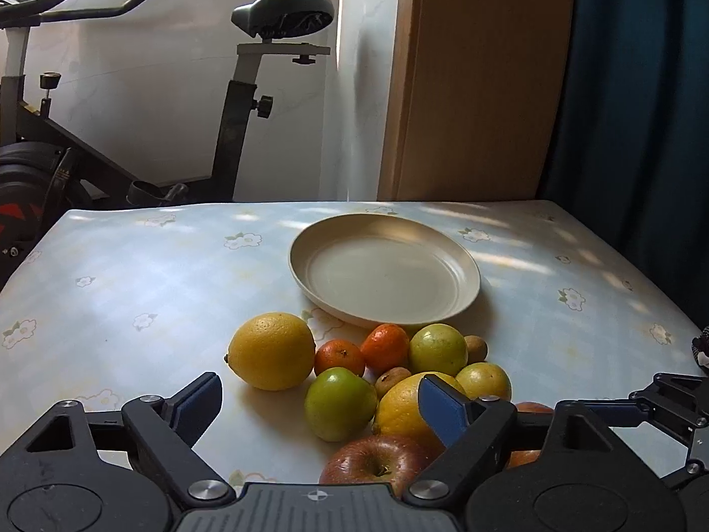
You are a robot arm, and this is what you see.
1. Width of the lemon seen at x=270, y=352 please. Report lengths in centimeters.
The lemon seen at x=270, y=352 is roughly 5.8 cm across.
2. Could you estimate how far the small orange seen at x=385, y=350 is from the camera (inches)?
The camera is separated from the small orange seen at x=385, y=350 by 10.8 in.
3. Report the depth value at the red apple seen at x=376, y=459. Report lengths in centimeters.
The camera is separated from the red apple seen at x=376, y=459 by 18.0 cm.
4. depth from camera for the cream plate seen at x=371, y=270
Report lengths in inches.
The z-distance from the camera to the cream plate seen at x=371, y=270 is 15.5 in.
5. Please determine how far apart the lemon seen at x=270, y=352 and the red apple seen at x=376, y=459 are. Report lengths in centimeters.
The distance of the lemon seen at x=270, y=352 from the red apple seen at x=376, y=459 is about 10.0 cm.
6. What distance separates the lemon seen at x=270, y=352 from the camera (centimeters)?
From the lens, the lemon seen at x=270, y=352 is about 24.3 cm away.
